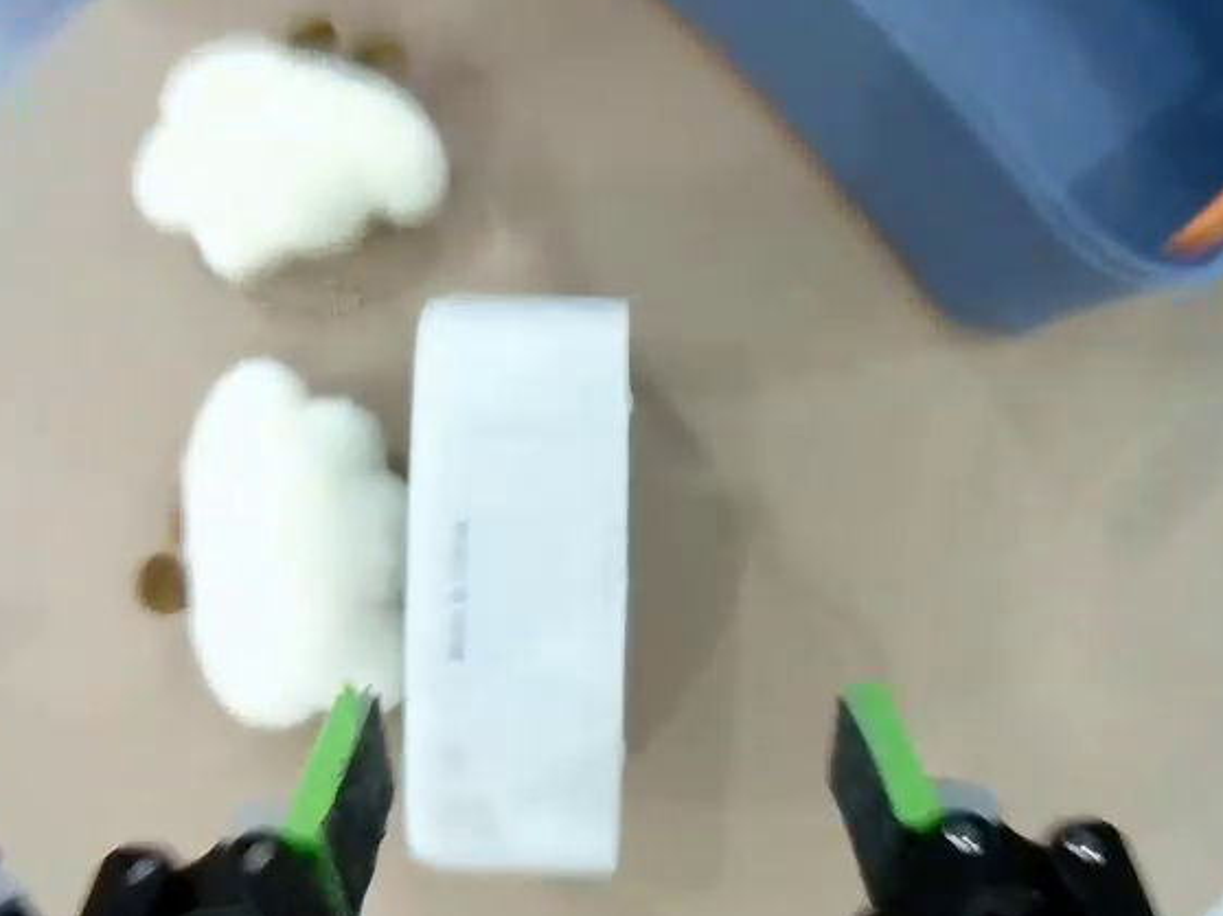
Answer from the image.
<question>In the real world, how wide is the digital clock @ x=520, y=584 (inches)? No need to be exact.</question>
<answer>2 inches.</answer>
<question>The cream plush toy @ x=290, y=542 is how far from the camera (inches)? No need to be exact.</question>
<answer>8 inches.</answer>
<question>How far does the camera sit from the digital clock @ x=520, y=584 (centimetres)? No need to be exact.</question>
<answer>17 centimetres.</answer>
